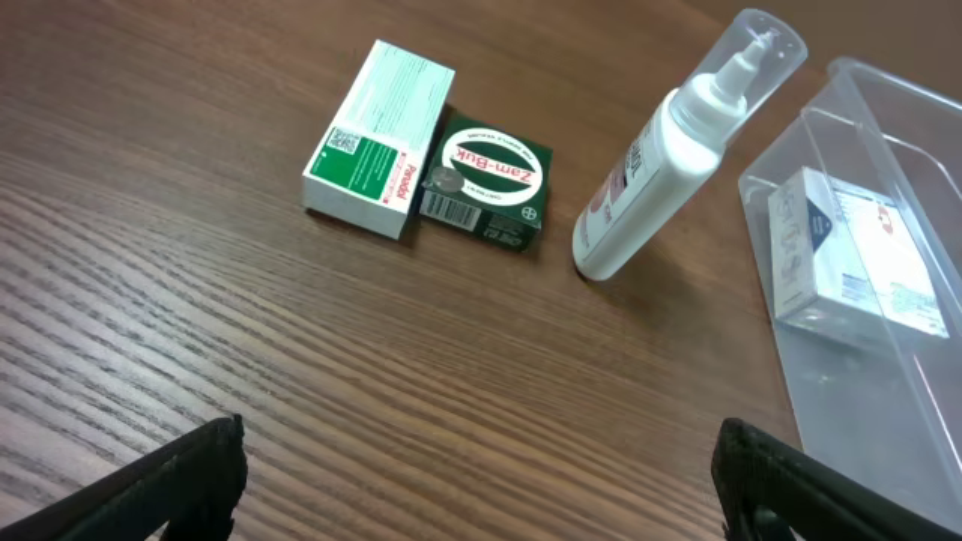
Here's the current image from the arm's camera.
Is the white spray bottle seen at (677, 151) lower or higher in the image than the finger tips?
higher
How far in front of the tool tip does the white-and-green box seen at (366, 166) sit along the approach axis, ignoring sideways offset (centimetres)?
roughly 16.3 cm
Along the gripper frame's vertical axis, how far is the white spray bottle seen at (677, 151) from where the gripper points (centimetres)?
2.9 cm up
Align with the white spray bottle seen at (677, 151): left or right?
right
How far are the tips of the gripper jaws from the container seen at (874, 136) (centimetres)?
roughly 28.4 cm
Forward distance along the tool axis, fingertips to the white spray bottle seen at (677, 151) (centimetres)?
roughly 13.1 cm
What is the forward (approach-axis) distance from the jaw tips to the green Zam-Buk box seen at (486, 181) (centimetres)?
roughly 18.0 cm
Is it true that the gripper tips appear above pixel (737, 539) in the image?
yes
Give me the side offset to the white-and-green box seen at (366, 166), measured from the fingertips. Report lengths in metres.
0.055 m left
